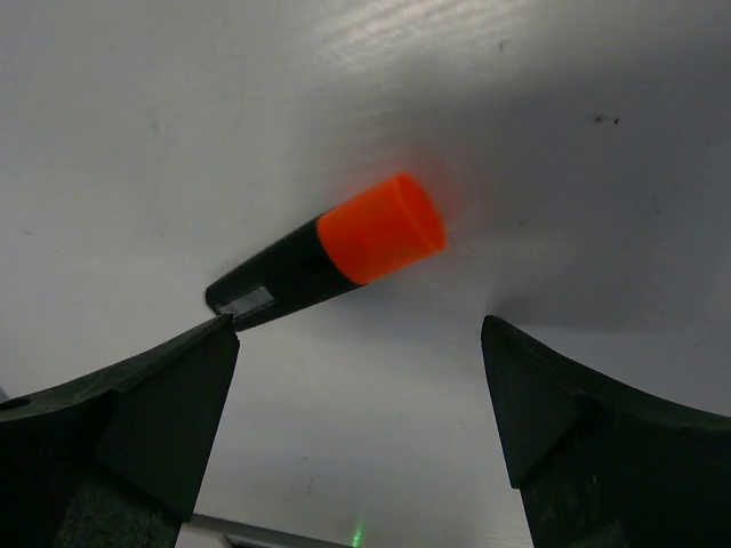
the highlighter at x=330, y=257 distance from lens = 141 millimetres
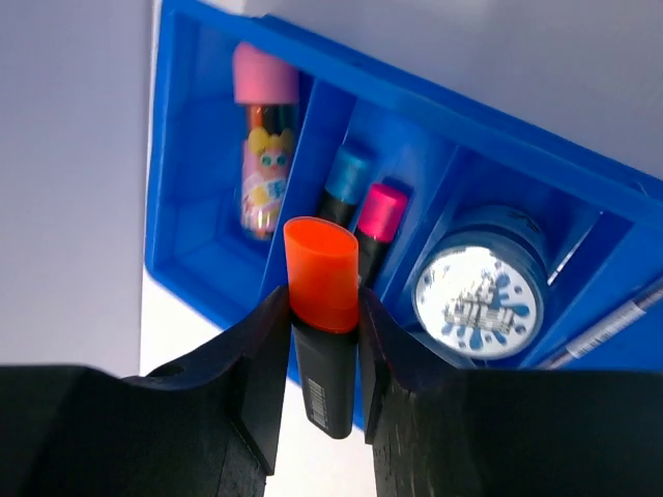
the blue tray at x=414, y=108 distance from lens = 173 millimetres
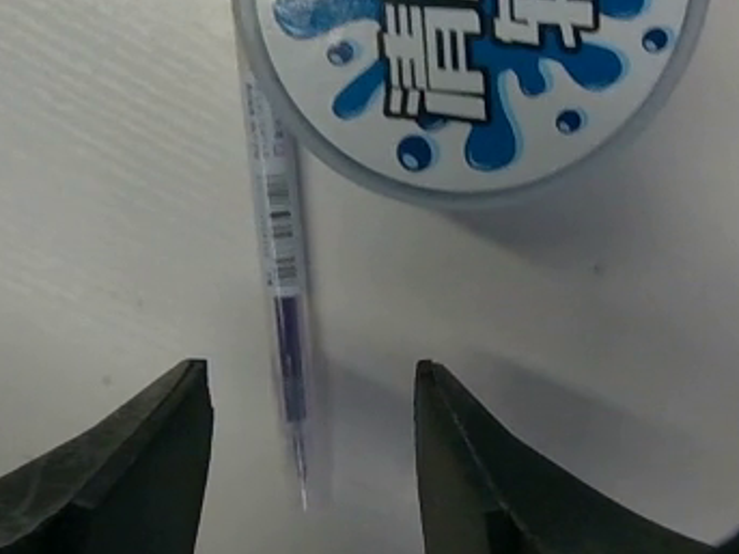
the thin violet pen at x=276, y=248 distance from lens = 190 millimetres
